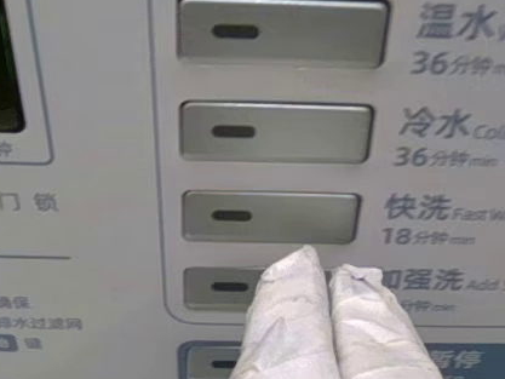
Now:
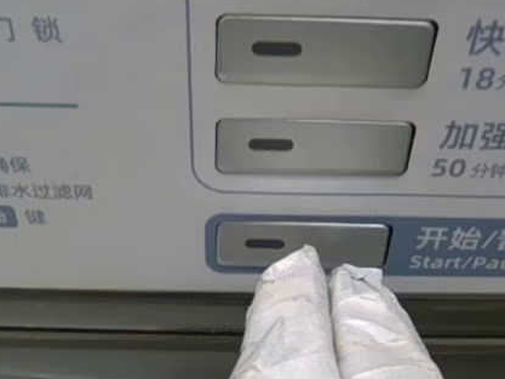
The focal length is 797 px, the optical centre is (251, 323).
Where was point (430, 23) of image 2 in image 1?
[354, 196]
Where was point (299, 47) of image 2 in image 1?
[250, 215]
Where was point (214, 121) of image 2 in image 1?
[183, 269]
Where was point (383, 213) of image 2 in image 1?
hidden
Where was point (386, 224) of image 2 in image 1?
hidden
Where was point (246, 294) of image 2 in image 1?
out of view
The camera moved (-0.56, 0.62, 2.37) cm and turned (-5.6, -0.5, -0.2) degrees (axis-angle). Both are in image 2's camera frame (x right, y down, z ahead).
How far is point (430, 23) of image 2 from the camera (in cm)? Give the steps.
In image 1: (354, 196)
Lens distortion: small
Without the rotation = (354, 196) rotated by (5.6, 0.5, 0.2) degrees = (364, 115)
Disparity in y = 115 - 23 = 92 px
Pixels from centre = 115 - 323 = -208 px
Depth = (focal length * move down - pixels from centre * move ahead) / disparity = (797 * 0.62 - (-208) * 2.37) / 92 = (494.14 - (-492.96)) / 92 = 987.1 / 92 = 10.7 cm
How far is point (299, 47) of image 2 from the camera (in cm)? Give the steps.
In image 1: (250, 215)
Lens distortion: small
Without the rotation = (250, 215) rotated by (5.6, 0.5, 0.2) degrees = (258, 134)
Disparity in y = 134 - 47 = 87 px
Pixels from centre = 134 - 323 = -189 px
Depth = (focal length * move down - pixels from centre * move ahead) / disparity = (797 * 0.62 - (-189) * 2.37) / 87 = (494.14 - (-447.93)) / 87 = 942.07 / 87 = 10.8 cm
